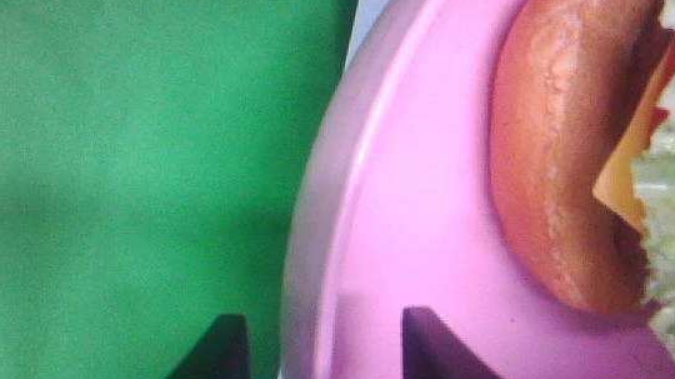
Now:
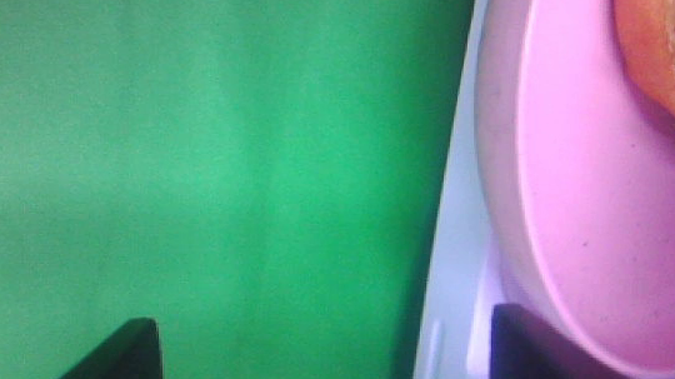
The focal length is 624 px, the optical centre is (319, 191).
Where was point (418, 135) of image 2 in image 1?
[260, 282]
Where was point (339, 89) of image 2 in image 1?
[149, 232]
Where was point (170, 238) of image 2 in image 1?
out of view
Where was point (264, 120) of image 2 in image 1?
[32, 280]
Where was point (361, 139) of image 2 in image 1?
[181, 292]
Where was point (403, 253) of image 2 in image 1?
out of view
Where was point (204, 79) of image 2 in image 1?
out of view
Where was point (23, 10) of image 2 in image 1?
out of view
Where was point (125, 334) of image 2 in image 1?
on the gripper
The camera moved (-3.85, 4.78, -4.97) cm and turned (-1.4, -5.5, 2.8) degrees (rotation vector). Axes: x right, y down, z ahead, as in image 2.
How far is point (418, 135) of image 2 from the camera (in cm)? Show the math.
Match in image 1: (260, 282)
Lens distortion: small
With the camera's turn undone = (260, 282) rotated by (1.4, 5.5, -2.8) degrees = (324, 267)
Parallax in y = 267 − 135 = 132 px
Pixels from centre = 267 − 191 = 76 px
Depth = (focal length × move down − pixels from centre × move ahead) / parallax = (624 × 4.78 − 76 × (-4.97)) / 132 = (2982.72 − (-377.72)) / 132 = 3360.44 / 132 = 25.5 cm
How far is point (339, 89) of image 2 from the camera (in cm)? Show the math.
Match in image 1: (149, 232)
Lens distortion: small
With the camera's turn undone = (149, 232) rotated by (1.4, 5.5, -2.8) degrees = (214, 223)
Parallax in y = 223 − 89 = 134 px
Pixels from centre = 223 − 191 = 32 px
Depth = (focal length × move down − pixels from centre × move ahead) / parallax = (624 × 4.78 − 32 × (-4.97)) / 134 = (2982.72 − (-159.04)) / 134 = 3141.76 / 134 = 23.4 cm
